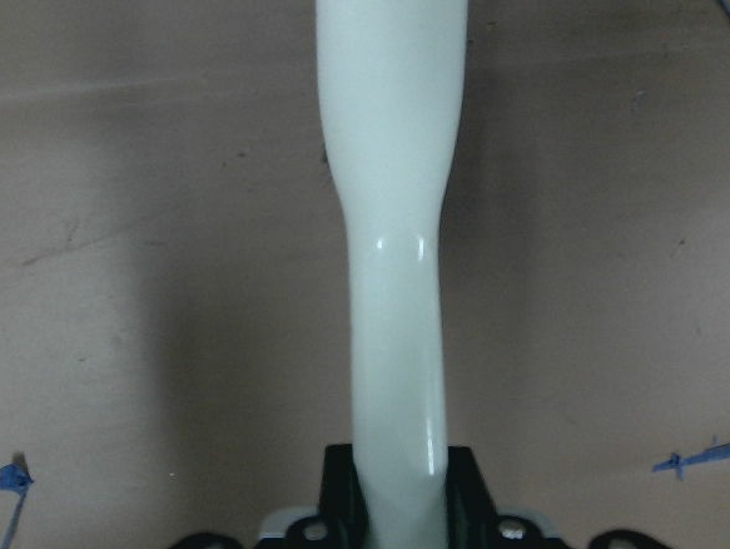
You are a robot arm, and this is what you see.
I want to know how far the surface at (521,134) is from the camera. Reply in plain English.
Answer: It's roughly 12.0 inches from the lens.
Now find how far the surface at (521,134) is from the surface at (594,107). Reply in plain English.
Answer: I'd say 1.7 inches.
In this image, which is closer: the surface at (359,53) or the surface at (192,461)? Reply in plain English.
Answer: That would be the surface at (359,53).
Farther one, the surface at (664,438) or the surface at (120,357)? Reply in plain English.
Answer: the surface at (664,438)
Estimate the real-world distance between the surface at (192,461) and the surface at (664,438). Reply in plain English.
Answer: approx 10.6 inches
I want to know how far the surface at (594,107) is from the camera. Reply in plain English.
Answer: The surface at (594,107) sits about 12.1 inches away.
